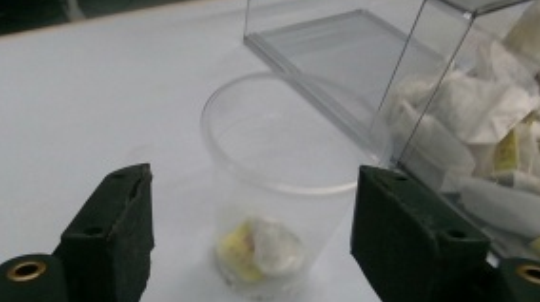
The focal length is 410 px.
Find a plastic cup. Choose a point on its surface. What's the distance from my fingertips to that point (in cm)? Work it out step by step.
Where the fingertips would meet: at (248, 200), depth ≈ 11.4 cm
Plastic cup: at (289, 147), depth ≈ 19.6 cm
Ahead = object depth - fingertip depth = 19.6 - 11.4 = 8.2 cm
Right of the fingertips ≈ 2.7 cm
Down from the fingertips ≈ -2.0 cm
Distance = √(ahead² + right² + down²) = √(8.2² + 2.7² + (-2.0)²) = 8.9 cm
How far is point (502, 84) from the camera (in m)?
0.236
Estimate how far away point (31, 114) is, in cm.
29.3
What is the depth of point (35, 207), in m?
0.238
